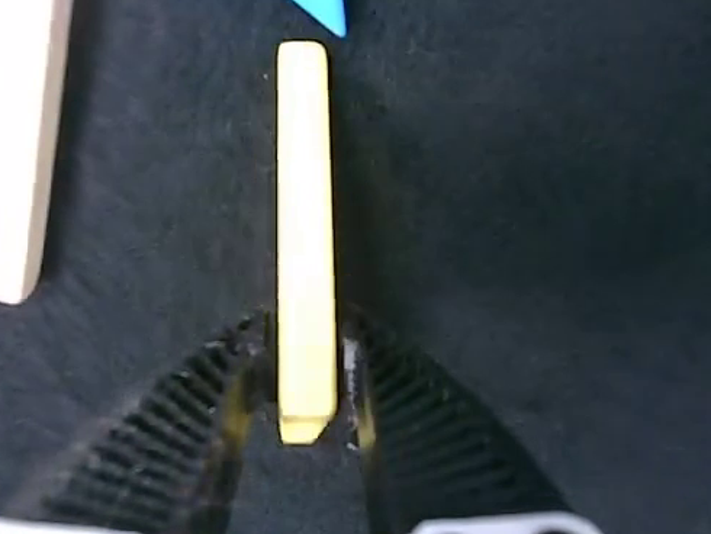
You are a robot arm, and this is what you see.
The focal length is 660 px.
Query: Is pixel (388, 174) or pixel (228, 424) the nearer one?
A) pixel (228, 424)
B) pixel (388, 174)
Result: A
Query: Would you say pixel (105, 363) sits under 0.4 m away from the camera?
A) No
B) Yes
Result: B
Query: Please compute the straight-line distance between pixel (328, 144) and pixel (570, 113).
A) 0.068 m
B) 0.048 m
C) 0.034 m
Result: B
Query: 0.05 m — is pixel (570, 113) closer than that to the camera?
A) Yes
B) No
Result: B
Query: Give me the depth of pixel (140, 145).
A) 0.131 m
B) 0.465 m
C) 0.200 m
D) 0.305 m
Result: A
Query: Work out whether pixel (643, 483) or pixel (328, 144) is the more distant one.
A) pixel (643, 483)
B) pixel (328, 144)
Result: A
